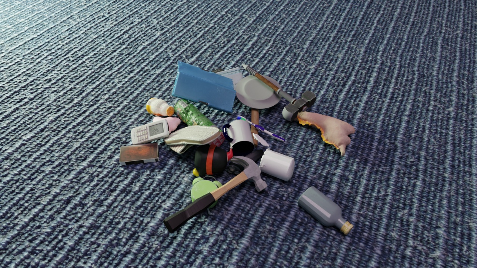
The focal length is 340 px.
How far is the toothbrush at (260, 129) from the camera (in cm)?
119.1
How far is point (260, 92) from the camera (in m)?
1.29
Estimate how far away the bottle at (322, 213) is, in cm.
98.9
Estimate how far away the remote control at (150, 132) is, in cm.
114.9
